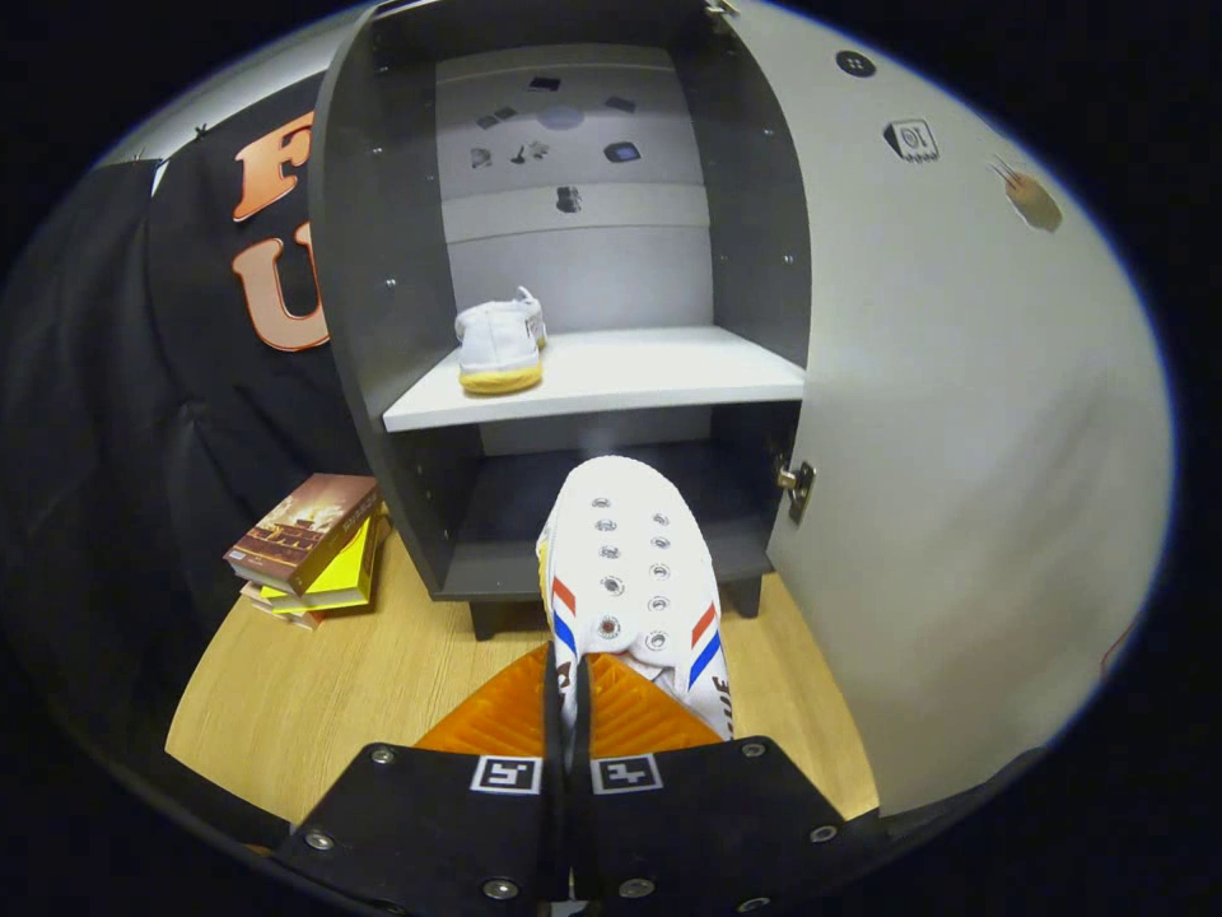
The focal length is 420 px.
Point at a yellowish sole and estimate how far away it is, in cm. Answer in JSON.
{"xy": [486, 383], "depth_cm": 29.3}
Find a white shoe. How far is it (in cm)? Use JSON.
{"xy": [498, 329], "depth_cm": 27.9}
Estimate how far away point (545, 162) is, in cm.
37.2
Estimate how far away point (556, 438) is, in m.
0.58
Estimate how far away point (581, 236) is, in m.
0.43
